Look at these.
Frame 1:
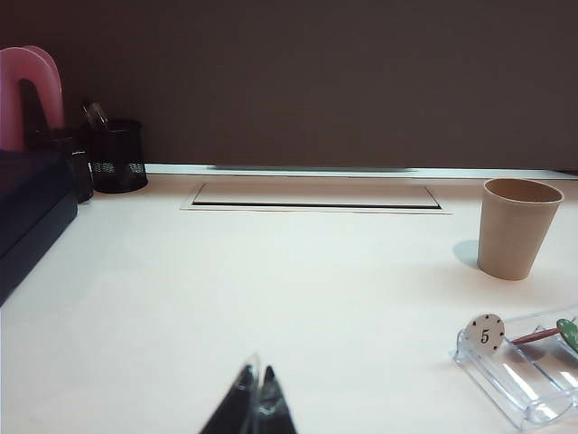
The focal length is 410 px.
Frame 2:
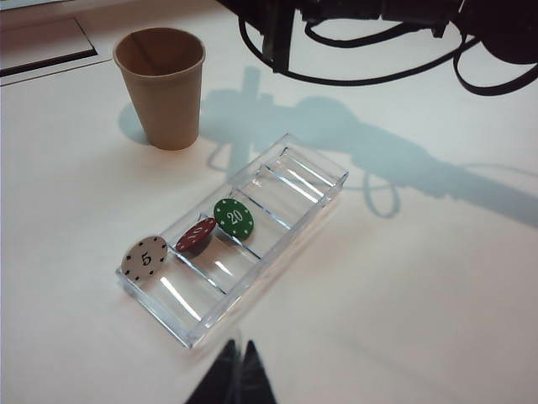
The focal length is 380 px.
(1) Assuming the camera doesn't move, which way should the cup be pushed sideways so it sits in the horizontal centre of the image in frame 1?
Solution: left
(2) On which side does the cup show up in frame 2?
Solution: left
